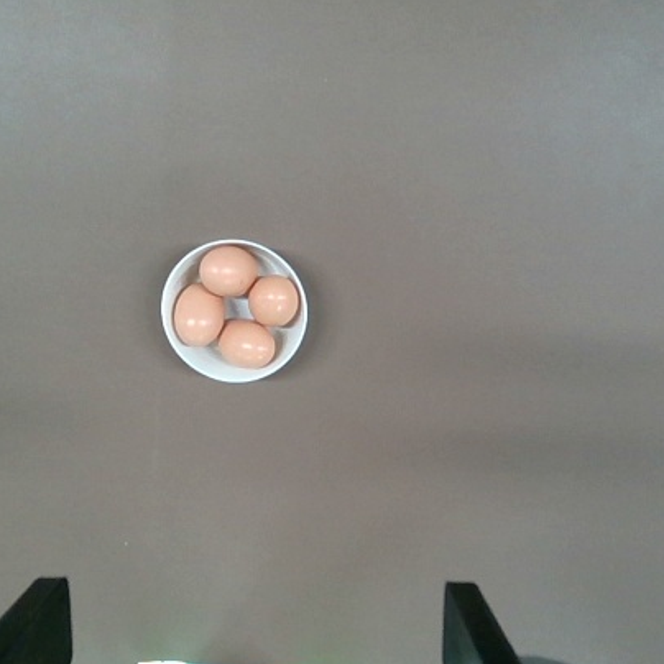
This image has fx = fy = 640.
Is the brown egg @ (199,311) less than 0.07 m wide? Answer yes or no.
Answer: Yes.
If we moved the brown egg instead of the camera, which way sideways would it need to go to be horizontally centred in the photo?
Answer: right
Tell me which way the bowl @ (204,360) should move sideways to be centred in the frame.
Answer: right
